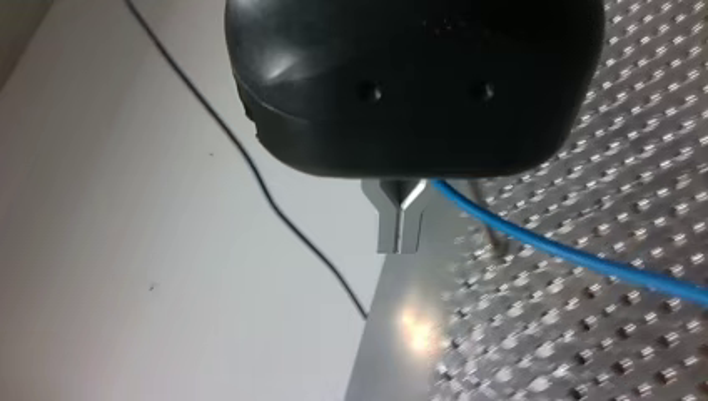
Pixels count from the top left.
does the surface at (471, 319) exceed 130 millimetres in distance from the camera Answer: Yes
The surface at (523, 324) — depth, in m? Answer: About 0.306 metres
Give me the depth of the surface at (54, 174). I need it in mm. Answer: About 1590 millimetres
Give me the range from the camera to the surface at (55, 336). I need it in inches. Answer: About 51.4 inches
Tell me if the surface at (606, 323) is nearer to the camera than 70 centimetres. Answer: Yes
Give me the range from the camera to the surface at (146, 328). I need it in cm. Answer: About 122.7 centimetres
